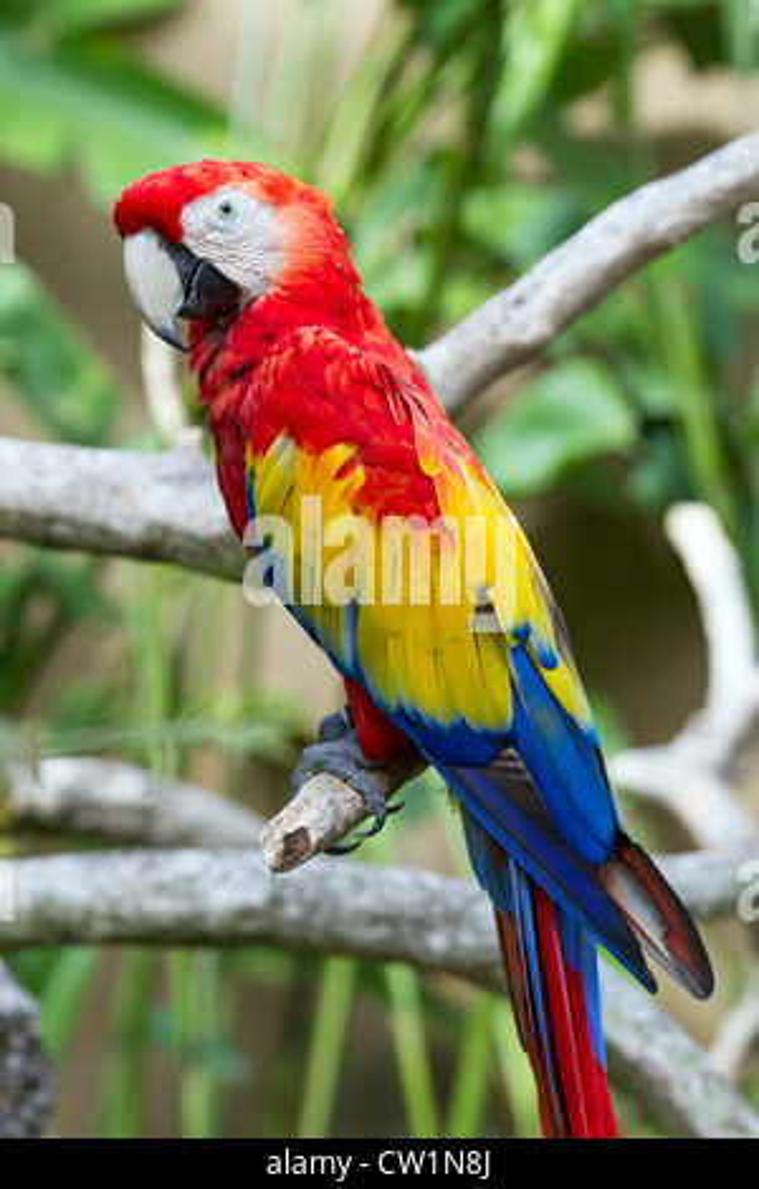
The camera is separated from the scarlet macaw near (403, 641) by 4.0 feet.
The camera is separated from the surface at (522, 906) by 4.0 feet.
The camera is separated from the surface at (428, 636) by 4.0 feet.
